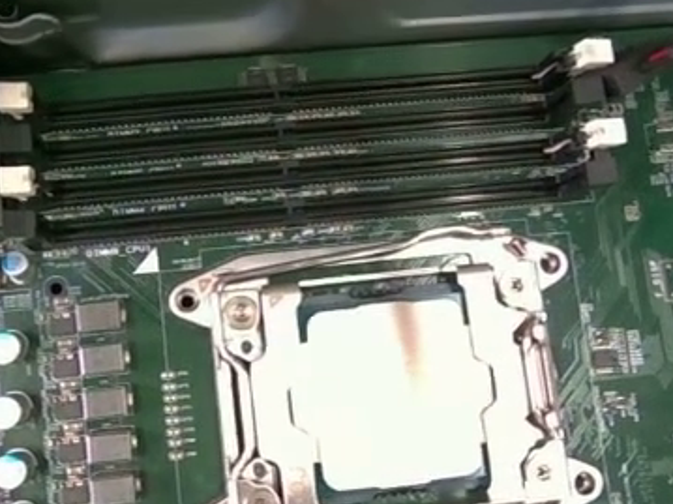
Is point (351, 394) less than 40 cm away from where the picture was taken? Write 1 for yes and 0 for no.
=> 1
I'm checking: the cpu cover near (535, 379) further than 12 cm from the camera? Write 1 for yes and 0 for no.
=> 1
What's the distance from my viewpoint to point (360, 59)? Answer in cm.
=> 19.9 cm, roughly.
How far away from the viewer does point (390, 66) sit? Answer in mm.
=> Roughly 200 mm from the viewpoint.
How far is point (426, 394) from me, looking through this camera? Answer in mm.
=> Around 180 mm.
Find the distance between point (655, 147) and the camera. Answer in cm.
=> I'd estimate 21.0 cm.
